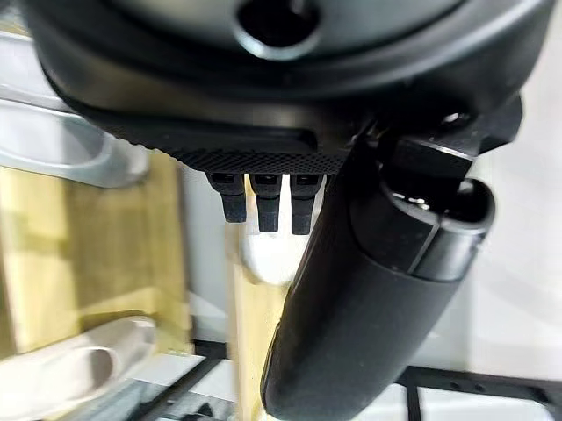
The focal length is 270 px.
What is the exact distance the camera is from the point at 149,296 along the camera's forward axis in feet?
1.79

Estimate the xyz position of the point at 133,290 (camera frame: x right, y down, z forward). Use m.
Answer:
(-0.316, 0.139, 0.524)

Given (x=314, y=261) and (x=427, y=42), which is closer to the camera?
(x=427, y=42)

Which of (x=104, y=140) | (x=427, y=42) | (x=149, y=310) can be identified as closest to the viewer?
(x=427, y=42)

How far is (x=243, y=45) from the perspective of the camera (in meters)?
0.05

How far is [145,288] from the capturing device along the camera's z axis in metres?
0.54

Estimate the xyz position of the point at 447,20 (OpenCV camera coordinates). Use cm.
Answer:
(2.3, -3.1, 4.1)

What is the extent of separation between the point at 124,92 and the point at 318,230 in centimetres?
5.2

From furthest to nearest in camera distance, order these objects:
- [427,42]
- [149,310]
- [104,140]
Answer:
[149,310], [104,140], [427,42]

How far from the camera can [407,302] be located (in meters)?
0.06

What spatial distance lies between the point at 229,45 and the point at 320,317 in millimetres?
65

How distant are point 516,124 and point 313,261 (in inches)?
2.13

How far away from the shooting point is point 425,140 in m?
0.05

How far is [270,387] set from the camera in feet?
0.33

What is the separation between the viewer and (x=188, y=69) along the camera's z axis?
48mm

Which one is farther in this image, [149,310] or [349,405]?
[149,310]

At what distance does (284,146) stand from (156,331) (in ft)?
1.94

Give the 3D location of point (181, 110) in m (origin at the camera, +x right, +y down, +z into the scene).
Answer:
(-0.024, -0.023, 0.056)

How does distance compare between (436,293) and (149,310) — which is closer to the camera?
(436,293)

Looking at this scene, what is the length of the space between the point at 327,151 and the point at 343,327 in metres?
0.04

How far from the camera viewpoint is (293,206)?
0.517 ft

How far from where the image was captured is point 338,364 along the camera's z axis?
0.08 m
